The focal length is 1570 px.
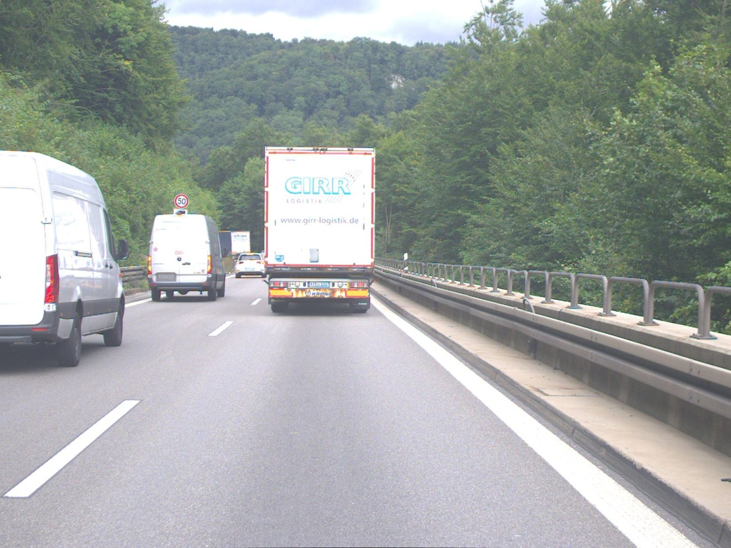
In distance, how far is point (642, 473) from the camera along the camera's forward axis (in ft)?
34.0

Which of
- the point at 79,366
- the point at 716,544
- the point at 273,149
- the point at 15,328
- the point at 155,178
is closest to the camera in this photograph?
the point at 716,544

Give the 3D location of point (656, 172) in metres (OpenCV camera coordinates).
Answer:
(6.38, -2.22, 34.37)

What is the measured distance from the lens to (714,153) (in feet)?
94.8

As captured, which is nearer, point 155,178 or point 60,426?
point 60,426

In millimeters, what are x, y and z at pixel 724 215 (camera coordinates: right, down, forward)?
(6200, -1008, 27064)

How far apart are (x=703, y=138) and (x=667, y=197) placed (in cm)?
578

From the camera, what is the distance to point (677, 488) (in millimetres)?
9494

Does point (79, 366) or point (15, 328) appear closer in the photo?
point (15, 328)

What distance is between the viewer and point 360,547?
8.07 m

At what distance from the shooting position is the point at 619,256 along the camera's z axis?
1786 inches

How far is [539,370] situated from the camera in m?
18.3

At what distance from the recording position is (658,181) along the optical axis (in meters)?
31.8

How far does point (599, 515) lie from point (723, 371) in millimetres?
2304

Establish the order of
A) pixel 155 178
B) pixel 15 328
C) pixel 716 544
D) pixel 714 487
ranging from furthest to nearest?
pixel 155 178 → pixel 15 328 → pixel 714 487 → pixel 716 544

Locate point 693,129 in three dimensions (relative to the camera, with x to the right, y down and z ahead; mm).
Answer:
(6693, -2946, 32017)

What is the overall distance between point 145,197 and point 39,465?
176 ft

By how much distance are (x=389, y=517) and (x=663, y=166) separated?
26.2 metres

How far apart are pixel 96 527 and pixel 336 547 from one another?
4.55 feet

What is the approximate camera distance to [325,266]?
35.4 meters

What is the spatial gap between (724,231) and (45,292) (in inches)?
576

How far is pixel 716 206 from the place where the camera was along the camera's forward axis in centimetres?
3162

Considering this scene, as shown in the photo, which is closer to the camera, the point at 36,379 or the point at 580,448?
the point at 580,448
